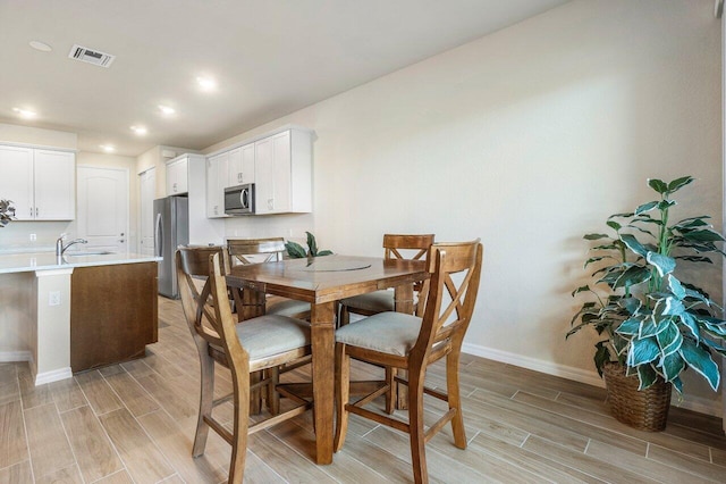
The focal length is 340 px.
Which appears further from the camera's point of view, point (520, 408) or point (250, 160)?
point (250, 160)

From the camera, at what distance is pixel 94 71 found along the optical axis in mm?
3221

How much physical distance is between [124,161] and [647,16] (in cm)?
789

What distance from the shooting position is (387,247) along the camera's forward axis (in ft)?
8.91

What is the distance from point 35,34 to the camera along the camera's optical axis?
2623 mm

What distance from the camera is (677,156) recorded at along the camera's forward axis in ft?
6.55

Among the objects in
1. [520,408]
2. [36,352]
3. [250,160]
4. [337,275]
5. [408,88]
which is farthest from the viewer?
[250,160]

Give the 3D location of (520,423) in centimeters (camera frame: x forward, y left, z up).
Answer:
(187, -85, -98)

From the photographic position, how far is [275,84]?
3.62 meters

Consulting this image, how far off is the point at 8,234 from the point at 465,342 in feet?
21.3

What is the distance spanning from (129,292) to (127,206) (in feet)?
15.8

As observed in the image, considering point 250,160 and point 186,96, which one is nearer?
point 186,96

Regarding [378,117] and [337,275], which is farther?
[378,117]

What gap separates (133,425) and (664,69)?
364cm

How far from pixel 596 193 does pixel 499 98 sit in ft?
3.32

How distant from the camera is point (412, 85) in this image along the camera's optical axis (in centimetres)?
321

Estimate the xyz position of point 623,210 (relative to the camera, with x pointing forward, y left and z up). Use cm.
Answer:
(217, -165, 20)

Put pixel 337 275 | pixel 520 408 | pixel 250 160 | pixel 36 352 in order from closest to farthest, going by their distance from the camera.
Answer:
pixel 337 275, pixel 520 408, pixel 36 352, pixel 250 160

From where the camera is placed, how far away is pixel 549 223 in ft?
8.04

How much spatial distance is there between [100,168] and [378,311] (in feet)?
22.4

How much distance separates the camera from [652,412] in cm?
175

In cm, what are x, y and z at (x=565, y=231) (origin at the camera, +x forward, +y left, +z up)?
(238, -140, 7)

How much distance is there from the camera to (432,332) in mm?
1305
